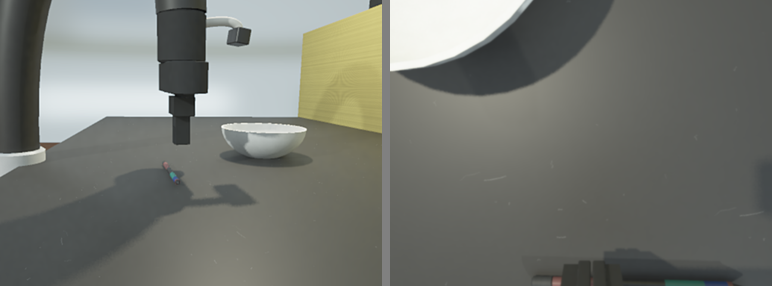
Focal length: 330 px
Taking depth into account, the spot at pixel [599, 257] and the pen seen at [655, 285] are 3.7 centimetres apart.
The camera is separated from the spot at pixel [463, 38] by 16.8 centimetres.
The range from the camera to the pen seen at [655, 285] is 19.3 centimetres.
